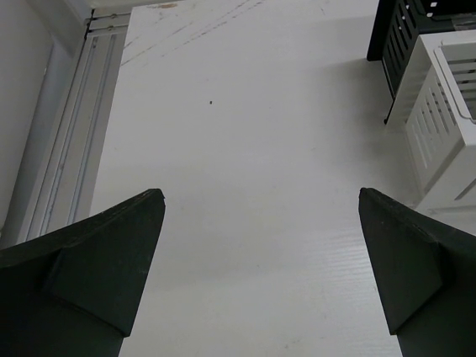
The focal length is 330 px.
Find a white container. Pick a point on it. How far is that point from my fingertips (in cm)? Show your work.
Where the fingertips would meet: pixel (258, 195), depth ≈ 14.9 cm
White container: pixel (466, 108), depth ≈ 21.9 cm
Forward = object depth − fingertip depth = 21.9 − 14.9 = 7.0 cm
Right of the fingertips ≈ 13.7 cm
Down from the fingertips ≈ -5.1 cm
Total distance = √(forward² + right² + down²) = √(7.0² + 13.7² + (-5.1)²) = 16.2 cm
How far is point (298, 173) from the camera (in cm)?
35.3
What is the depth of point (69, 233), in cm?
9.3
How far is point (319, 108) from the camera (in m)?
0.392
